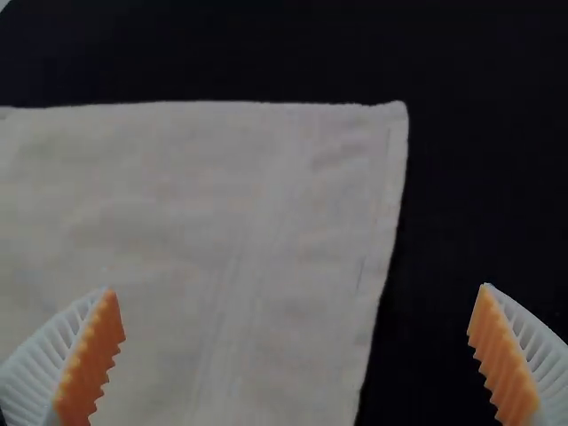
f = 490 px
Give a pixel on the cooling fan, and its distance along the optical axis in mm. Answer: Cooling fan not visible.
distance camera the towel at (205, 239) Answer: About 308 mm.
